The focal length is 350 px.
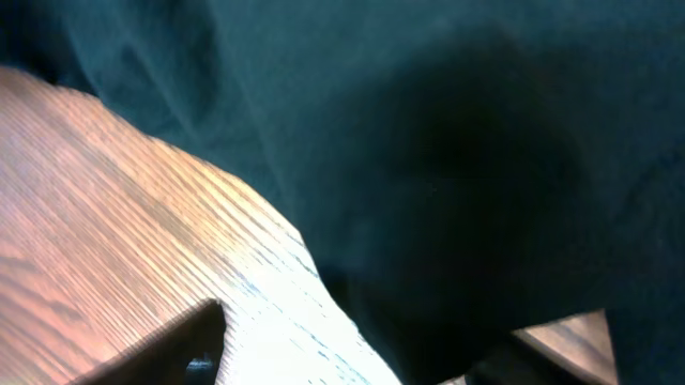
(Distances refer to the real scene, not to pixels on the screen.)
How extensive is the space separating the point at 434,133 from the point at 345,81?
33mm

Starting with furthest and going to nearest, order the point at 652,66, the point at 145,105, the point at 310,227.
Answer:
1. the point at 145,105
2. the point at 310,227
3. the point at 652,66

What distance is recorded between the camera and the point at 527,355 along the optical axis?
62mm

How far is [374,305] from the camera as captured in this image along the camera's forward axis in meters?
0.118

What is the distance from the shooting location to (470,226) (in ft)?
0.346

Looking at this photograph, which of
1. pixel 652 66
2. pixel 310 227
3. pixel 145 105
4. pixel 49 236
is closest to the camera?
pixel 652 66

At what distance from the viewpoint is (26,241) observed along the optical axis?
8.10 inches

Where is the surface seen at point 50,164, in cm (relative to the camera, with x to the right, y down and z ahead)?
(-16.1, -1.5, 19.1)

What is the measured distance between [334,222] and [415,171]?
3.4 cm

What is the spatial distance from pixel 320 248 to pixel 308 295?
0.088 ft

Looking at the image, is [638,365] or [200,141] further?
[200,141]

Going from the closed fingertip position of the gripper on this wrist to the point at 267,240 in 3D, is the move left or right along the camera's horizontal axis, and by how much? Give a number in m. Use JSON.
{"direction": "left", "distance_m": 0.031}

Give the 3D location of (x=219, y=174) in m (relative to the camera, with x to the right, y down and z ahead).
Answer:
(-0.053, -0.007, 0.154)

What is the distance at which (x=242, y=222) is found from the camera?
0.498 feet

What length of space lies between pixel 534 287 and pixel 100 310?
213 mm

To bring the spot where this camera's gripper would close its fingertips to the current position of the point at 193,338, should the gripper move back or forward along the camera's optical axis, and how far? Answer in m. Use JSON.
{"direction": "back", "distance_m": 0.020}

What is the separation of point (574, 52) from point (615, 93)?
0.052 feet

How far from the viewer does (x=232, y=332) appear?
0.160 meters

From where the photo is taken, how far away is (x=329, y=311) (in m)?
0.142

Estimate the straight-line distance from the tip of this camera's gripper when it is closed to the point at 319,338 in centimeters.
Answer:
5.7

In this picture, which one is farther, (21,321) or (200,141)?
(21,321)

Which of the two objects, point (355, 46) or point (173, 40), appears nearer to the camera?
point (355, 46)

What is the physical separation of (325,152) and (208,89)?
5.8 centimetres

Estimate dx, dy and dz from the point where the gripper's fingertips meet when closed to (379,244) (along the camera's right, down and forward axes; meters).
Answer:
(0.013, -0.017, 0.020)

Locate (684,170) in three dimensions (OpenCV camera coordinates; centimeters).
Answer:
(9.4, -0.6, 9.4)

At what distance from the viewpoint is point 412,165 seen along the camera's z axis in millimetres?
109

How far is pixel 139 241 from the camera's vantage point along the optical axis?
17.4 cm
